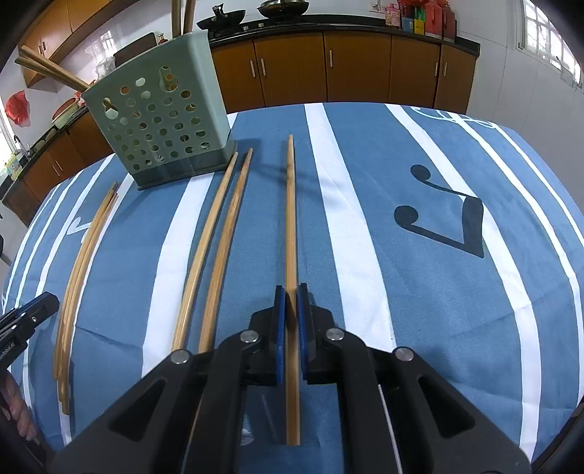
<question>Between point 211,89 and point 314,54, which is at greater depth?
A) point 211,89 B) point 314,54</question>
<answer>B) point 314,54</answer>
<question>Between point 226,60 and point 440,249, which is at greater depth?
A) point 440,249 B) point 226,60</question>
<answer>B) point 226,60</answer>
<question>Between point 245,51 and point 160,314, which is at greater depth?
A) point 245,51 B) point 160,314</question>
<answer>A) point 245,51</answer>
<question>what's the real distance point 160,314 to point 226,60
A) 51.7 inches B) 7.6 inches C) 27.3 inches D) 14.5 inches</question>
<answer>A) 51.7 inches</answer>
